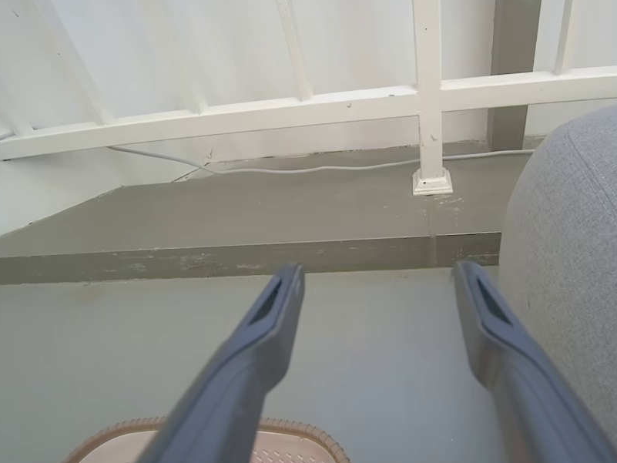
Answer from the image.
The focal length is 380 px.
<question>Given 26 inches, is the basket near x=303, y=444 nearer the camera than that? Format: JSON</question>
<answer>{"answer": true}</answer>
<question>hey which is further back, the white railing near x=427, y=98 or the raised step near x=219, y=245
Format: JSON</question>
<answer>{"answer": "raised step"}</answer>
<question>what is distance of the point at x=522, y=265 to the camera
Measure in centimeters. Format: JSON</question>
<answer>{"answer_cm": 30.3}</answer>
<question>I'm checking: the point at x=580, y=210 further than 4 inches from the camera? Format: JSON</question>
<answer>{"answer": true}</answer>
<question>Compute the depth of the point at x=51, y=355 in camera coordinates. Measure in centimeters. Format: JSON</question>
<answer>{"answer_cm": 68.4}</answer>
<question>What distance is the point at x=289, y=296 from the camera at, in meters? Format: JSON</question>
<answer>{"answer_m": 0.096}</answer>
